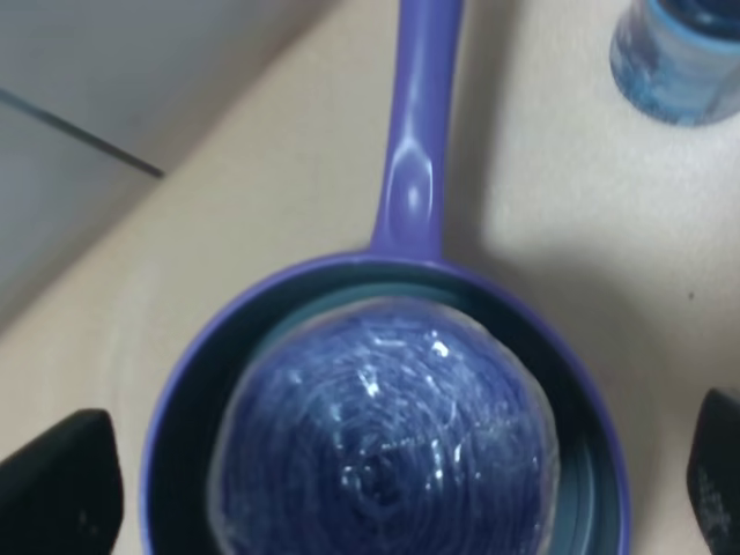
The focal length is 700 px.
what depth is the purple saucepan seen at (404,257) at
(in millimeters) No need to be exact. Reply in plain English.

About 206 millimetres from the camera.

